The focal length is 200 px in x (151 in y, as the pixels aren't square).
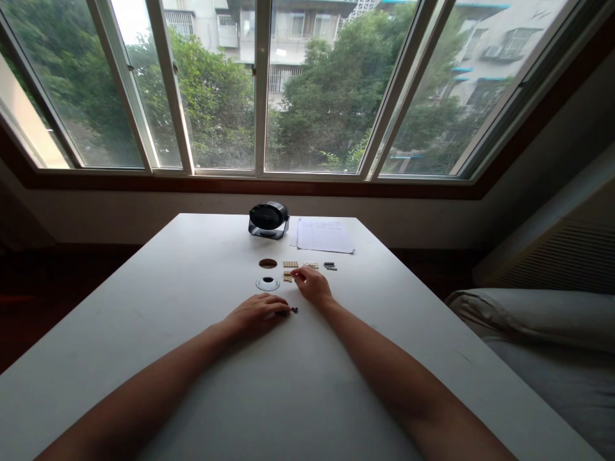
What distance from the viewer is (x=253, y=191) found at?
151.2 centimetres

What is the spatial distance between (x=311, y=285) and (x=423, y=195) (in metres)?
1.73

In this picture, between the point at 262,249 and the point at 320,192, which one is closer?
the point at 262,249

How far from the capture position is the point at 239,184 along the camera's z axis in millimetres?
1405

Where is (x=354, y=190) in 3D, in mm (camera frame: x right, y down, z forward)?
(361, -431, 1733)

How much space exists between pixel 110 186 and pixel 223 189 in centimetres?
80.7

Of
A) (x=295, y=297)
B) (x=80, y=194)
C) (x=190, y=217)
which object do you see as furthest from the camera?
(x=80, y=194)

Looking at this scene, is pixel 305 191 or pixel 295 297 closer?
pixel 295 297

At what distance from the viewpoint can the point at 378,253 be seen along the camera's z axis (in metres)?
0.80

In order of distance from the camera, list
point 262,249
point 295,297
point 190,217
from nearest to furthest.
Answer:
point 295,297, point 262,249, point 190,217

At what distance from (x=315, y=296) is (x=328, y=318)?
0.200 feet

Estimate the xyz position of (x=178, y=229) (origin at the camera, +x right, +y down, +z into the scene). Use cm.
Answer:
(-54.7, -0.5, 76.2)

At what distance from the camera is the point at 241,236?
78.3 centimetres

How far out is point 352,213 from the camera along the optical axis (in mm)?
2078

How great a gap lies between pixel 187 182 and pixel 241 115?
7.37 m

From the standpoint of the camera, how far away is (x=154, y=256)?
1.932 ft

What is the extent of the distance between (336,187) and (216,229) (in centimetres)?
111.4

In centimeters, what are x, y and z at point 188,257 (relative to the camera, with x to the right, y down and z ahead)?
(-39.7, 11.9, 60.7)

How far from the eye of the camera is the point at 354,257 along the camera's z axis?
2.467 feet

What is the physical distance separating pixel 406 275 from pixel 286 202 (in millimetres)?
1285

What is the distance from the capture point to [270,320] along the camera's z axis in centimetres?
43.6

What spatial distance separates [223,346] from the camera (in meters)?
0.34
